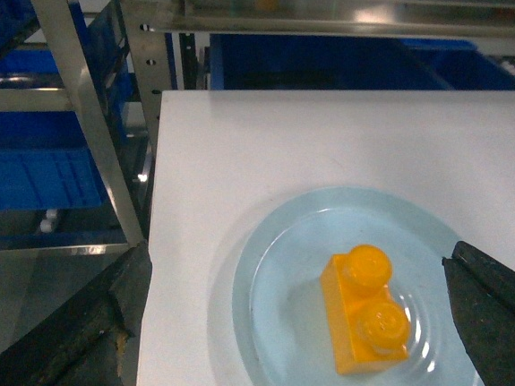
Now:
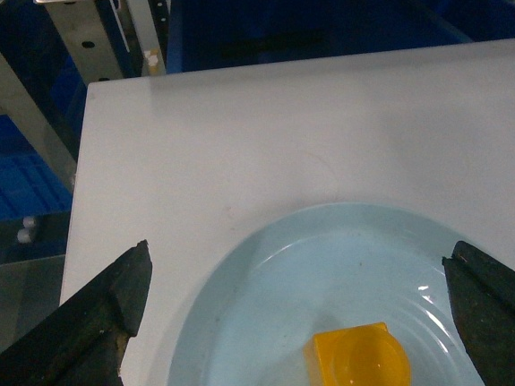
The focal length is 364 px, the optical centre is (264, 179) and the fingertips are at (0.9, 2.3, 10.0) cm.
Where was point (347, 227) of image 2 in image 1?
[353, 204]
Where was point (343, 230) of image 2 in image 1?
[350, 206]
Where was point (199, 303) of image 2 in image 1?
[251, 241]
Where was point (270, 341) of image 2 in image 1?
[297, 272]
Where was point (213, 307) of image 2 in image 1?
[259, 248]
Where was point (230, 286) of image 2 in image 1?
[270, 235]
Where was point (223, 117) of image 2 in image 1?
[263, 124]
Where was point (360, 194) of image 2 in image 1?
[363, 185]
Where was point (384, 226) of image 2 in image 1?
[380, 206]
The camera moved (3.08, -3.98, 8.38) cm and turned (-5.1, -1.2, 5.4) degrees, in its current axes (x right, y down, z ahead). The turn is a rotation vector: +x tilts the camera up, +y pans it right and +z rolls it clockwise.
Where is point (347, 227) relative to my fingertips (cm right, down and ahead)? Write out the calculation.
Match in image 1: (353, 204)
Lens distortion: small
Corrected for the turn = (353, 204) rotated by (5.1, 1.2, -5.4) degrees = (361, 163)
Parallax in y = 163 - 227 = -64 px
Pixels from centre = 163 - 179 = -16 px
Depth = (focal length * move down - pixels from centre * move ahead) / parallax = (364 * (-3.98) - (-16) * 8.38) / (-64) = (-1448.72 - (-134.08)) / (-64) = -1314.64 / (-64) = 20.5 cm
Right of the camera = (x - centre x) * depth / focal length = (347 - 264) * 20.5 / 364 = 4.7 cm
Down from the camera = (y - centre y) * depth / focal length = (227 - 179) * 20.5 / 364 = 2.7 cm
Offset = (right, down, depth) - fingertips = (4.7, 2.7, 20.5) - (0.9, 2.3, 10.0) = (3.8, 0.4, 10.5) cm
Between the fingers? no
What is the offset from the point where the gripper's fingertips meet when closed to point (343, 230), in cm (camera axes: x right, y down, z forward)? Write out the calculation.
Match in image 1: (350, 206)
Lens distortion: small
Corrected for the turn = (350, 206) rotated by (5.1, 1.2, -5.4) degrees = (359, 165)
Parallax in y = 165 - 230 = -65 px
Pixels from centre = 165 - 179 = -14 px
Depth = (focal length * move down - pixels from centre * move ahead) / parallax = (364 * (-3.98) - (-14) * 8.38) / (-65) = (-1448.72 - (-117.32)) / (-65) = -1331.4 / (-65) = 20.5 cm
Right of the camera = (x - centre x) * depth / focal length = (343 - 264) * 20.5 / 364 = 4.4 cm
Down from the camera = (y - centre y) * depth / focal length = (230 - 179) * 20.5 / 364 = 2.9 cm
Offset = (right, down, depth) - fingertips = (4.4, 2.9, 20.5) - (0.9, 2.3, 10.0) = (3.5, 0.6, 10.5) cm
Between the fingers? no
